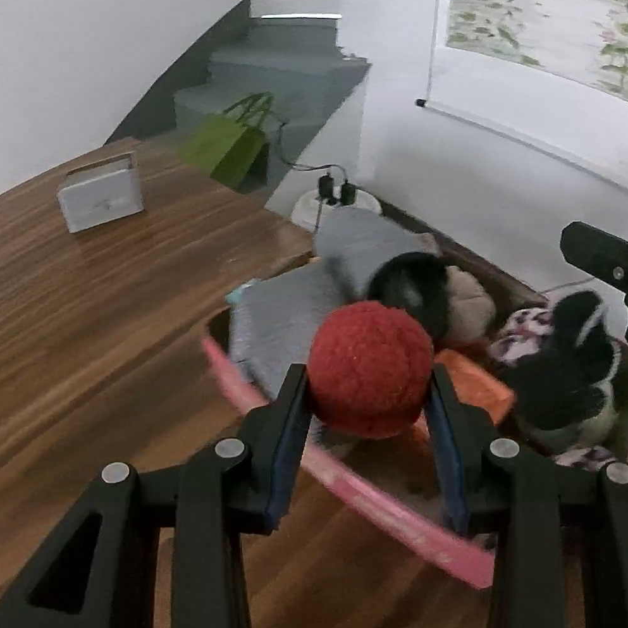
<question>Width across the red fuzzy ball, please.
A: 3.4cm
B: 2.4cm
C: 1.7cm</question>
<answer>A</answer>
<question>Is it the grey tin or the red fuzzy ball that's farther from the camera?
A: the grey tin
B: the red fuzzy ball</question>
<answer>A</answer>
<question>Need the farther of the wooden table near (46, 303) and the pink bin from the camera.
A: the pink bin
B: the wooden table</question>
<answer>B</answer>
